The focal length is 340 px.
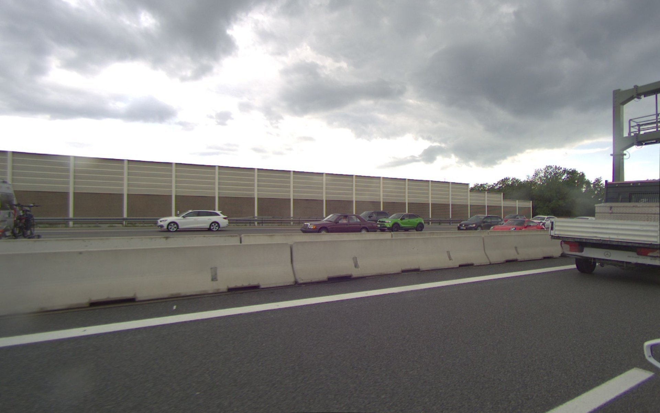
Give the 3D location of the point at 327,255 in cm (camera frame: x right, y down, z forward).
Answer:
(-12, 94, 722)

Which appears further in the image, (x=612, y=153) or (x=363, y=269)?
(x=612, y=153)

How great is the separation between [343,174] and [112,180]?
23720 millimetres

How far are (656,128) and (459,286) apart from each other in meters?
18.9

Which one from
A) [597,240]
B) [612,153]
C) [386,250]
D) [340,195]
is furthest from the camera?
[340,195]

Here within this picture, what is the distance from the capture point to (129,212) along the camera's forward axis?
31.2 m

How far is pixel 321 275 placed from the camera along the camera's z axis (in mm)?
6899

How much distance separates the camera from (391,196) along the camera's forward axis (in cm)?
4424

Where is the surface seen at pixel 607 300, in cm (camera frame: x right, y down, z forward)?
(462, 148, 568)

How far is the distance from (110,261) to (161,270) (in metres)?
0.73

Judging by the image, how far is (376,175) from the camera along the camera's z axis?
1701 inches

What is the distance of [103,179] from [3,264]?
100 feet

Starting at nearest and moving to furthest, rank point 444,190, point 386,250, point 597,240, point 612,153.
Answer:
point 597,240, point 386,250, point 612,153, point 444,190

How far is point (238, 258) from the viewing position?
20.6ft

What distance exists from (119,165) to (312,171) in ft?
62.6

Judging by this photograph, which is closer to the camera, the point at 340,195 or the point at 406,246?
the point at 406,246

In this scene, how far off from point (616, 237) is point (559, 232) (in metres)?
0.85

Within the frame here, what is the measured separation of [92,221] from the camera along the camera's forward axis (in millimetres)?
29988

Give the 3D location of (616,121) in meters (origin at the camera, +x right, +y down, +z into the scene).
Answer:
(16.12, -4.79, 19.24)

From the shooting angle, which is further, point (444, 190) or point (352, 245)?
point (444, 190)

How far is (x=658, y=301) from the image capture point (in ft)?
18.7

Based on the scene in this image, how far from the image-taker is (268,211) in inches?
1451

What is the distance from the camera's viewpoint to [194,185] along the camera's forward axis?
33.7 metres
